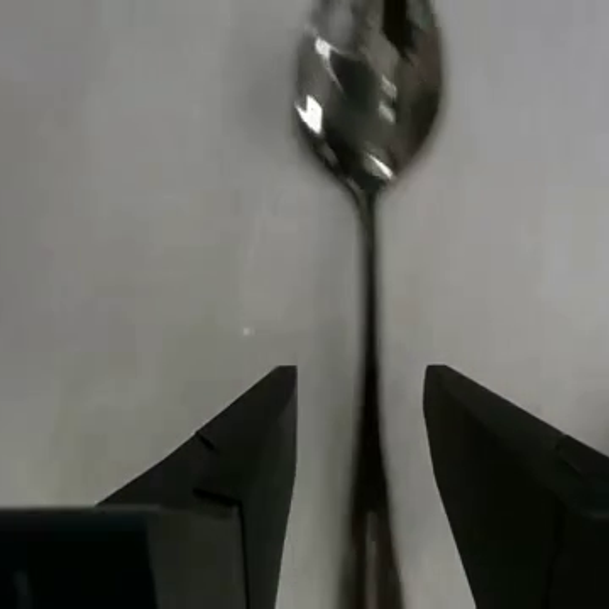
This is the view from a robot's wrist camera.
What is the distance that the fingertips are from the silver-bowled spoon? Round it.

7 cm

